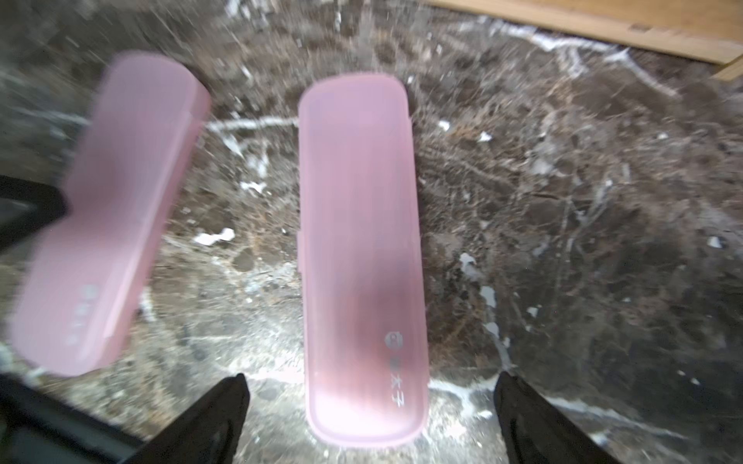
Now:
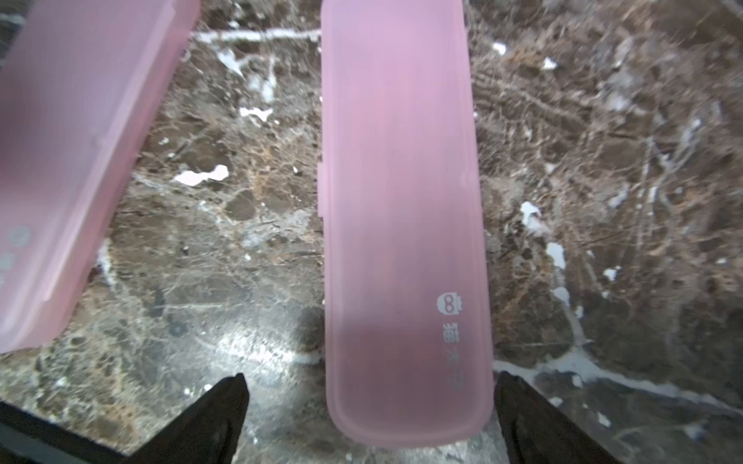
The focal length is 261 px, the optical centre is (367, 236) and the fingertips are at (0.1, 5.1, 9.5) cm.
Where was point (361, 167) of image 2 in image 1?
[332, 229]
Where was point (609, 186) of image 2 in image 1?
[533, 238]
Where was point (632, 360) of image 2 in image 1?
[549, 382]
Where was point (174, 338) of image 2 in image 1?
[198, 361]
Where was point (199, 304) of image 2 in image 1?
[215, 336]
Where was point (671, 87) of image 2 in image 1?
[588, 153]
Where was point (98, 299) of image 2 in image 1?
[143, 333]
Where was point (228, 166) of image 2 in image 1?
[234, 229]
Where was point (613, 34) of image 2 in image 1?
[539, 109]
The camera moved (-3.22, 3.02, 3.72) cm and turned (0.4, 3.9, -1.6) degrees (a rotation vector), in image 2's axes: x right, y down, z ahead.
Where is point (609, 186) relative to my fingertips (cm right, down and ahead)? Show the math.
Match in image 1: (533, 238)
Lens distortion: small
With the camera's turn undone = (533, 238) rotated by (-0.4, -3.9, 1.6) degrees = (509, 244)
Disparity in x = 509 - 609 = -100 px
Pixels from centre = 509 - 367 = 142 px
Depth = (focal length * move right - pixels from centre * move ahead) / disparity = (261 * (-3.22) - 142 * 3.72) / (-100) = (-840.42 - 528.24) / (-100) = -1368.66 / (-100) = 13.7 cm
Right of the camera ~ 12.8 cm
Down from the camera ~ -2.5 cm
Offset = (right, down, depth) - fingertips = (12.8, -2.5, 13.7) - (0.1, 5.1, 9.5) = (12.7, -7.6, 4.2) cm
If I closed now, would that point be between the fingertips? no
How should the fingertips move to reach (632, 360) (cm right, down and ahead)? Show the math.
Match in image 1: (549, 382)
Lens distortion: small
With the camera's turn undone = (549, 382) rotated by (-0.4, -3.9, 1.6) degrees = (520, 383)
Disparity in x = 520 - 632 = -112 px
Pixels from centre = 520 - 367 = 153 px
Depth = (focal length * move right - pixels from centre * move ahead) / disparity = (261 * (-3.22) - 153 * 3.72) / (-112) = (-840.42 - 569.16) / (-112) = -1409.58 / (-112) = 12.6 cm
Right of the camera ~ 12.9 cm
Down from the camera ~ 5.6 cm
Offset = (right, down, depth) - fingertips = (12.9, 5.6, 12.6) - (0.1, 5.1, 9.5) = (12.8, 0.5, 3.1) cm
If I closed now, would that point be between the fingertips? no
